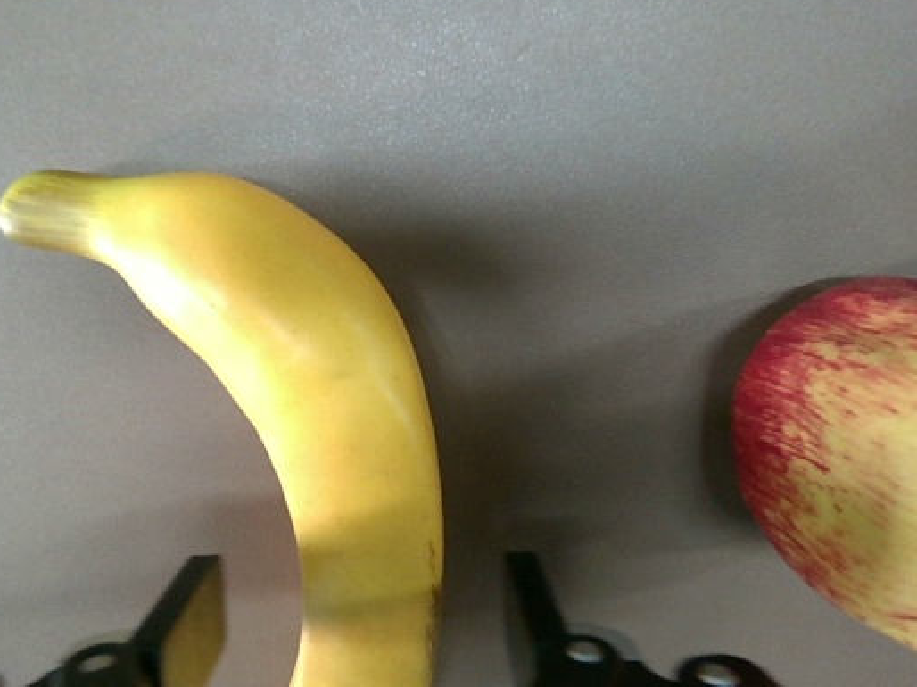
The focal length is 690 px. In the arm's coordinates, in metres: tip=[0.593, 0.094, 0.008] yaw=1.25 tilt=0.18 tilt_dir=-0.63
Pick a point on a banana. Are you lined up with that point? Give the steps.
Banana: at (316, 368)
Where the gripper would land: (365, 585)
Offset right in the picture ≈ -0.005 m
Offset up in the picture ≈ 0.060 m
Picture right, in the arm's axes = (cos(yaw), sin(yaw)) = (cos(1.25), sin(1.25)) = (0.315, 0.949)
Picture up, in the arm's axes = (-sin(yaw), cos(yaw)) = (-0.949, 0.315)
Move = offset right · picture right + offset up · picture up = -0.005 · (0.315, 0.949) + 0.060 · (-0.949, 0.315) = (-0.059, 0.014) m
Target = tip + move = (0.593, 0.094) + (-0.059, 0.014) = (0.534, 0.108) m
Length of the move = √((-0.059)² + 0.014²) = 0.061 m
Lined up (within 0.02 m)? 0.061 ≥ 0.02, so no
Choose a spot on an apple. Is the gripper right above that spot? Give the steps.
Apple: at (878, 459)
Where the gripper would land: (365, 585)
Offset right in the picture ≈ 0.091 m
Offset up in the picture ≈ 0.050 m
Picture right, in the arm's axes = (cos(yaw), sin(yaw)) = (cos(1.25), sin(1.25)) = (0.315, 0.949)
Picture up, in the arm's axes = (-sin(yaw), cos(yaw)) = (-0.949, 0.315)
Move = offset right · picture right + offset up · picture up = 0.091 · (0.315, 0.949) + 0.050 · (-0.949, 0.315) = (-0.019, 0.102) m
Target = tip + move = (0.593, 0.094) + (-0.019, 0.102) = (0.574, 0.196) m
Length of the move = √((-0.019)² + 0.102²) = 0.104 m
Lined up (within 0.02 m)? 0.104 ≥ 0.02, so no
